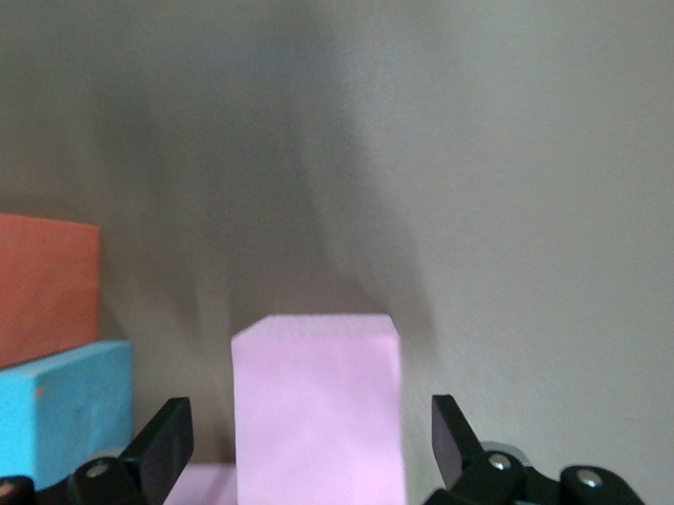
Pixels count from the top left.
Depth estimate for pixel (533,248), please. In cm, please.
19.8 cm or so.
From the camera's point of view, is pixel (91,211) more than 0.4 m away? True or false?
False.
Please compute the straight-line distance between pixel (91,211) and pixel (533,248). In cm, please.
It comes to 22.5 cm.
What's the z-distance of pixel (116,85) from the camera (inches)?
I'd estimate 8.3 in.
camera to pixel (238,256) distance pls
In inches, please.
About 8.1 in from the camera.
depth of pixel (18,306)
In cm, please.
Estimated at 15.7 cm.
